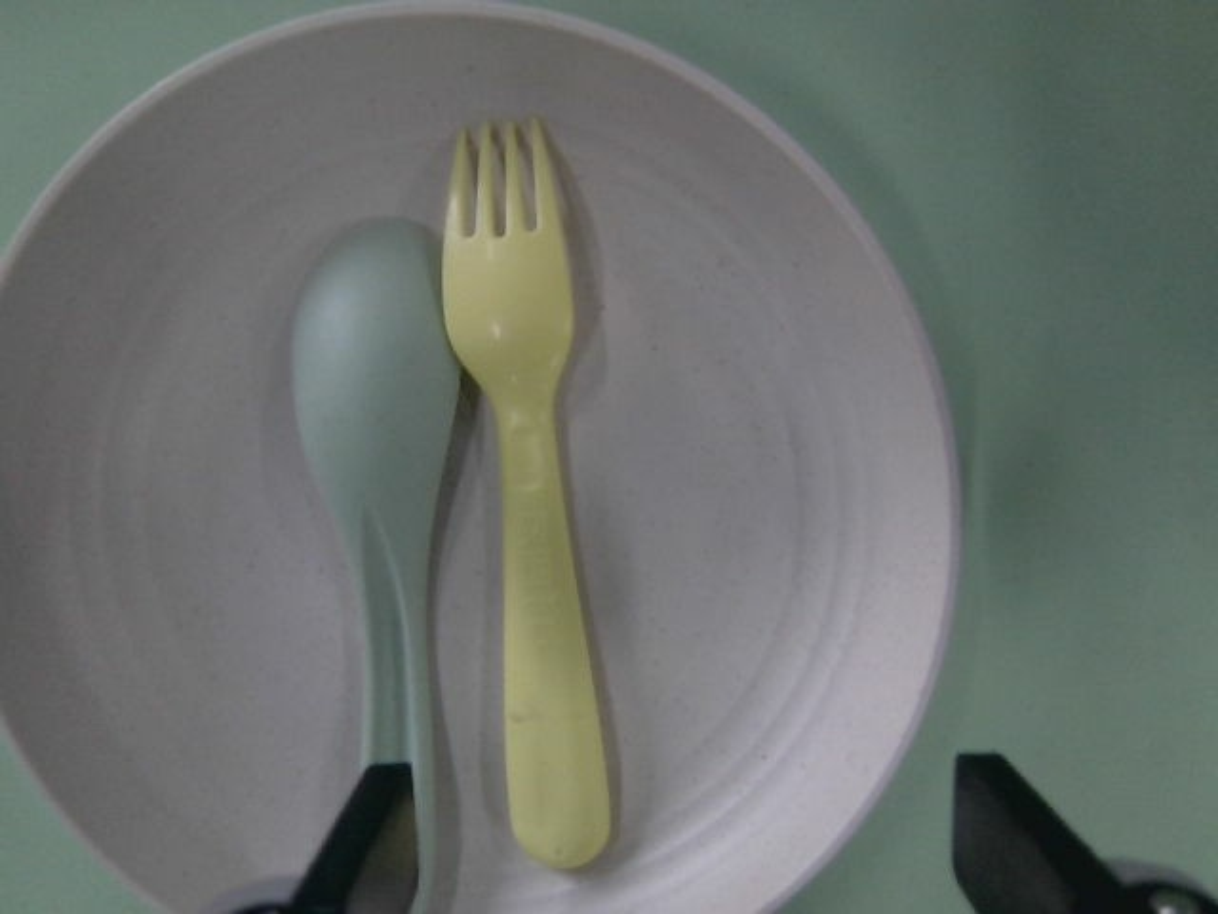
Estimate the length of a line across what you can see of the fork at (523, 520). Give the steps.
Real size ≈ 15.7 cm
Opposite edges: (495, 131), (549, 866)
Size in pixels = √((549 − 495)² + (866 − 131)²) = 737 px
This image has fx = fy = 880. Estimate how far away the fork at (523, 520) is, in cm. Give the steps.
Depth = focal length × real size ÷ size in pixels = 880 × 15.7 ÷ 737 = 18.7 cm
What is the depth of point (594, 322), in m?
0.185
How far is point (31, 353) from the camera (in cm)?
17.2
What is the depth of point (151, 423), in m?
0.187
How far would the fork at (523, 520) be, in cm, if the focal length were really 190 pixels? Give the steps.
Depth = focal length × real size ÷ size in pixels = 190 × 15.7 ÷ 737 = 4.0 cm
